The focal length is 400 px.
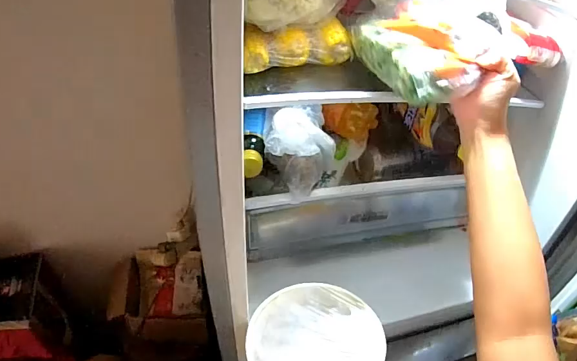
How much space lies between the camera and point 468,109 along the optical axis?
379mm

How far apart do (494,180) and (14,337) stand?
113.5cm

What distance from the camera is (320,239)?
0.55m

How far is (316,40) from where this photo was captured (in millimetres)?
434

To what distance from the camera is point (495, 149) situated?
1.206 feet

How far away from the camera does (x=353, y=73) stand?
0.45 m

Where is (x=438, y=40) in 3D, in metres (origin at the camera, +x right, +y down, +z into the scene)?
(0.148, -0.146, 0.364)

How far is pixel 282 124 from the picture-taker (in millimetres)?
408

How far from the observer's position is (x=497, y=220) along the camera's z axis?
1.137 ft

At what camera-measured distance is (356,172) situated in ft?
2.15

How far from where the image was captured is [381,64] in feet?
1.23

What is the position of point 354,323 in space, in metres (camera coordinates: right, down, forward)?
(0.074, 0.157, 0.415)

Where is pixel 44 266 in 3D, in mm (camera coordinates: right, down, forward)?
(-680, 209, 931)
